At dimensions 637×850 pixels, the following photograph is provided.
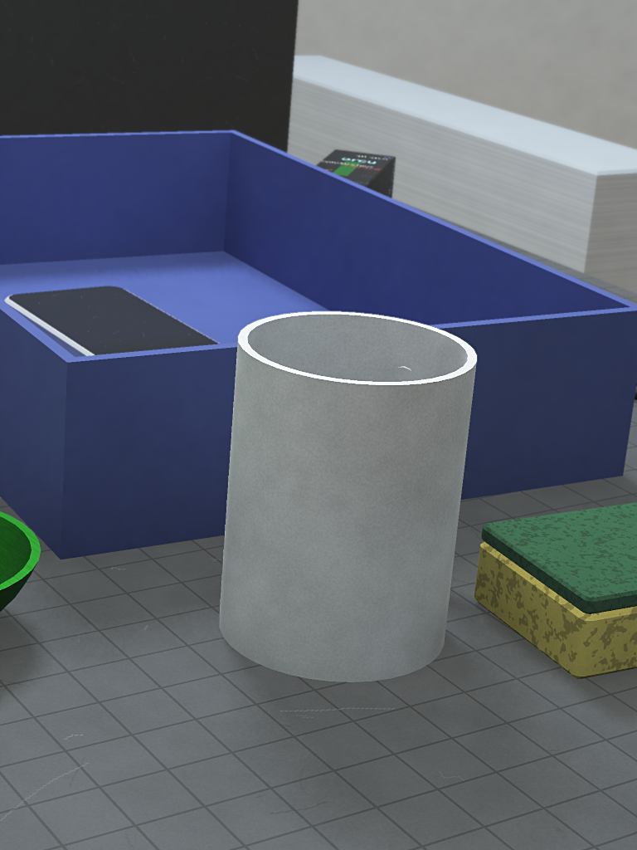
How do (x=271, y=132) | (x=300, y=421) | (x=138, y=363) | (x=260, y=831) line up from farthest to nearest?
(x=271, y=132), (x=138, y=363), (x=300, y=421), (x=260, y=831)

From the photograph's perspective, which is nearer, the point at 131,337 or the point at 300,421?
the point at 300,421

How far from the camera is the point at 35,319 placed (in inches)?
34.57

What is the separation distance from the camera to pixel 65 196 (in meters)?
1.001

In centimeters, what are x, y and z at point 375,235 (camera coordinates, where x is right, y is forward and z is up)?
(2.9, 91.3, 9.8)

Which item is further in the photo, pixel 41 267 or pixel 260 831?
pixel 41 267

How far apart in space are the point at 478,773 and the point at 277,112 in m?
0.915

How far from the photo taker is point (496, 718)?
55.4 cm

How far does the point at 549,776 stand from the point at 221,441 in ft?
0.641

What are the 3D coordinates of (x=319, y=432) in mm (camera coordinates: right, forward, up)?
(0, 541, -2)

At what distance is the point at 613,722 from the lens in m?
0.558

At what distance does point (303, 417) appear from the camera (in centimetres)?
54.2

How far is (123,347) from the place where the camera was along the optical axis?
0.844 m

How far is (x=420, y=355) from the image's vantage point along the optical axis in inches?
23.63

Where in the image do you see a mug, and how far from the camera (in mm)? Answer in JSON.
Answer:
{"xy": [344, 493], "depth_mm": 546}

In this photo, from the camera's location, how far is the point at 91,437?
62.9cm

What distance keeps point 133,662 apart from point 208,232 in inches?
20.55

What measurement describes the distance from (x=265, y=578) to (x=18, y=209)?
0.481 metres
